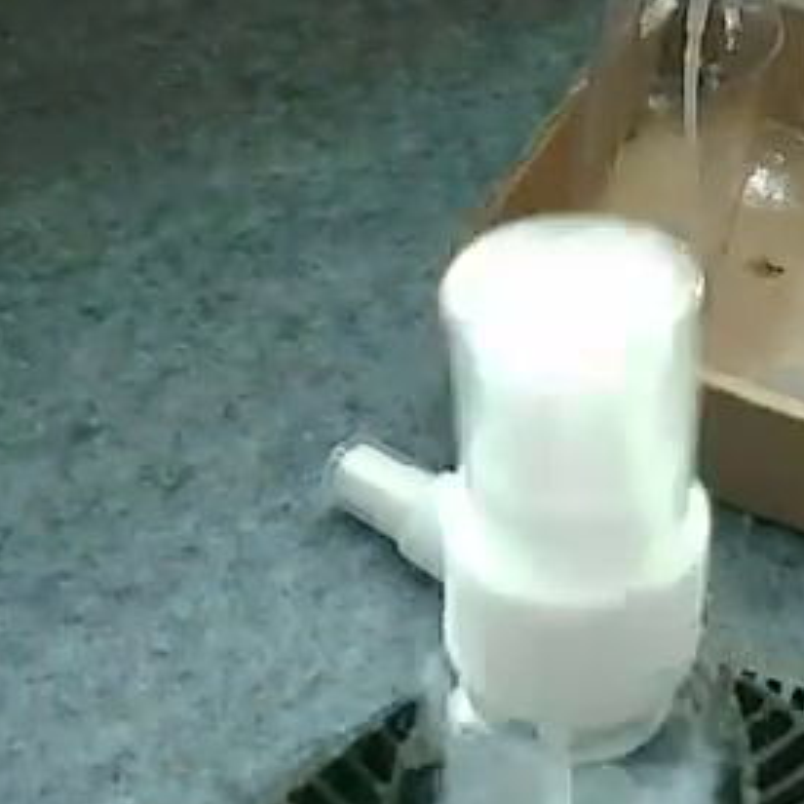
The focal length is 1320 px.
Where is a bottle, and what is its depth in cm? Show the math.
Pixel: (691, 39)
Edges: (607, 18), (775, 57)
Size in the image = sqrt((775 - 607)^2 + (57 - 18)^2) = 172 px
Actual size: about 4.0 cm
Distance from the camera = focal length * actual size / size in the image = 1320 * 4.0 / 172 = 30.7 cm
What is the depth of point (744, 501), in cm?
31.3
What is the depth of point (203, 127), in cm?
38.6
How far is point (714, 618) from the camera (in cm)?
30.0
